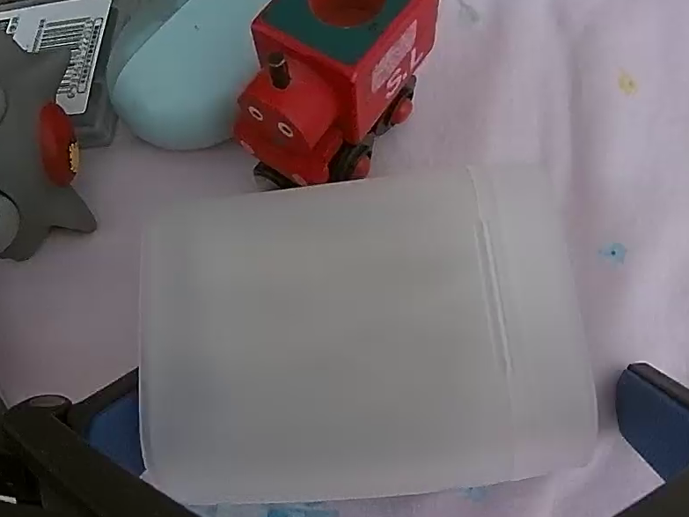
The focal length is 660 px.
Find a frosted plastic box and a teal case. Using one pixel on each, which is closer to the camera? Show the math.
Frosted plastic box: pixel (358, 341), depth ≈ 11.5 cm
Teal case: pixel (191, 59), depth ≈ 16.0 cm
Comparison: 11.5 < 16.0
Closer to the camera: frosted plastic box
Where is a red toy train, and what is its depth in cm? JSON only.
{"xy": [340, 68], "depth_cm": 12.8}
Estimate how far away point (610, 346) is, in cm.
15.3
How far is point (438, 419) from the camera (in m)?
0.112
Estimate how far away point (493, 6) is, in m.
0.193
